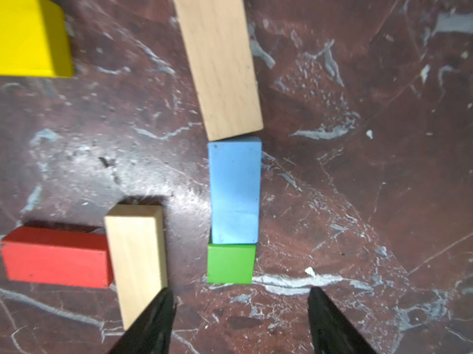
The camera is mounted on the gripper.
Describe the move, relative to the hand, that would put the fingertips at the light-blue block at [234, 155]. Answer in a sentence.
Answer:
In the end effector's own frame, reaching the light-blue block at [234, 155] takes a move of 0.4 cm left, 4.5 cm up and 4.6 cm forward.
If I'm looking through this camera, how far away is the red block at [49, 256]? Answer in a sentence.
Answer:
The depth at the red block at [49, 256] is 13.4 cm.
Estimate how far the red block at [49, 256] sits to the left or right of the gripper tips. Answer in a sentence.
Answer:
The lateral offset of the red block at [49, 256] from the gripper fingertips is 11.9 cm left.
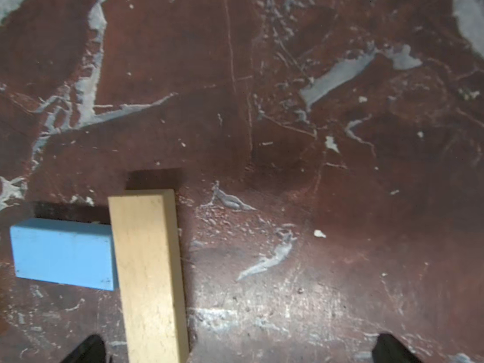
If I'm looking through this camera, how far away is the light-blue block at [63, 252]? Answer in a sentence.
Answer:
The depth at the light-blue block at [63, 252] is 15.4 cm.
Estimate how far the light-blue block at [63, 252] sits to the left or right of the gripper tips. Answer in a sentence.
Answer:
The lateral offset of the light-blue block at [63, 252] from the gripper fingertips is 9.3 cm left.
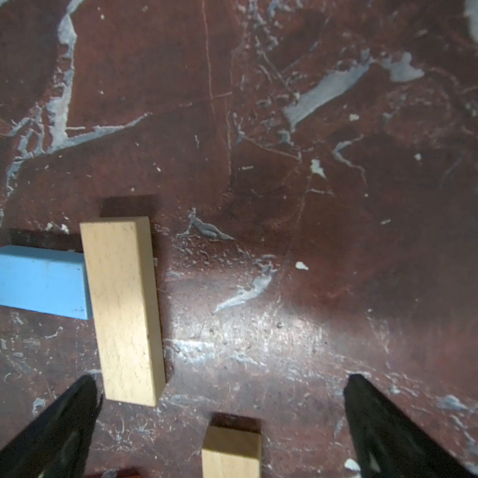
If I'm looking through this camera, how far away is the light-blue block at [38, 279]? Answer in a sentence.
Answer:
The depth at the light-blue block at [38, 279] is 13.7 cm.
Estimate how far the light-blue block at [38, 279] sits to the left or right of the gripper tips. Answer in a sentence.
Answer:
The lateral offset of the light-blue block at [38, 279] from the gripper fingertips is 9.4 cm left.
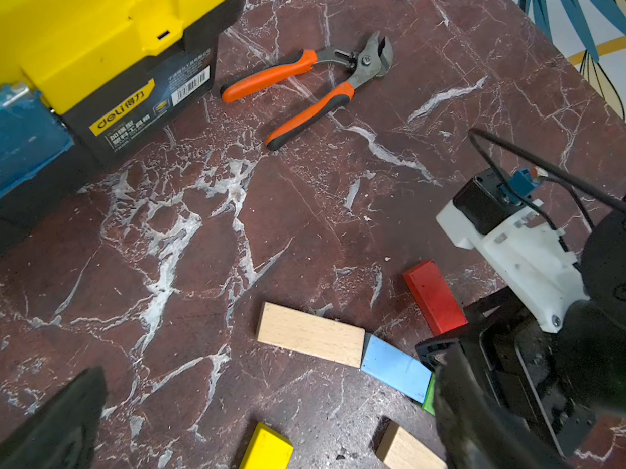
If I'm looking through this camera, how far away is the red block at [430, 290]? Answer in a sentence.
Answer:
The depth at the red block at [430, 290] is 31.0 cm.
Estimate how far the light-blue block at [390, 365] sits to the left or right of the gripper tips. Answer in a sentence.
Answer:
The lateral offset of the light-blue block at [390, 365] from the gripper fingertips is 10.4 cm right.
